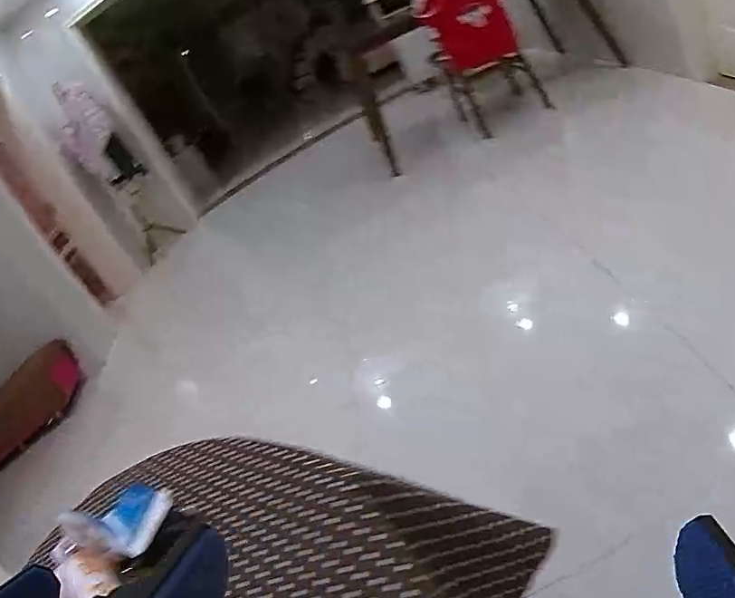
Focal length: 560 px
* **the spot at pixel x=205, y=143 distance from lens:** 479 centimeters
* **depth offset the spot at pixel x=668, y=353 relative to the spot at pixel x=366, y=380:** -53 centimeters
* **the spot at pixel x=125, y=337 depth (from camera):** 336 centimeters
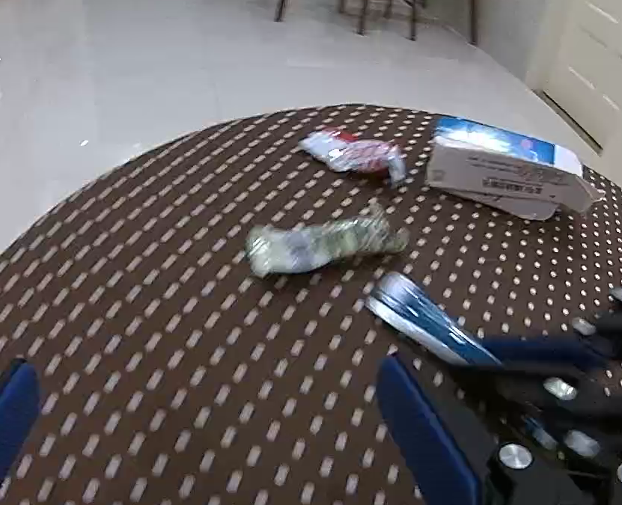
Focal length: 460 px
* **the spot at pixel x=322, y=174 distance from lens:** 27 centimeters
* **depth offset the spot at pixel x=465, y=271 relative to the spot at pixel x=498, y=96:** -214 centimeters
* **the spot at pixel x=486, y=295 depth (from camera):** 23 centimeters
